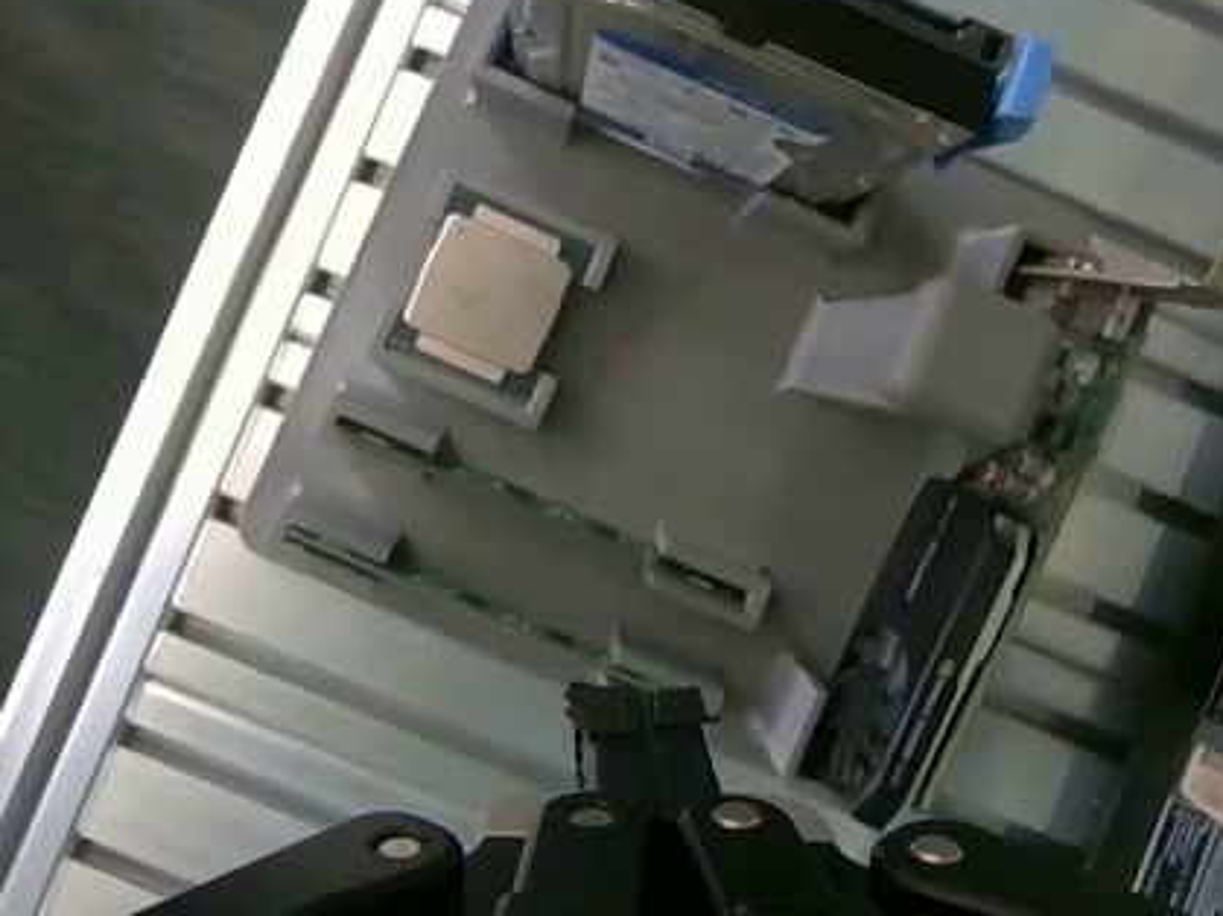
Query: Where in the image can you see the blue-labelled hard drive?
Result: [745, 83]
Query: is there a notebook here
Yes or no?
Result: No.
Query: Distance of the processor chip from the lens?
Result: About 35.6cm.
Query: At which pixel can you see any ram, and how far away, in cm?
Result: [541, 509], 35.9cm
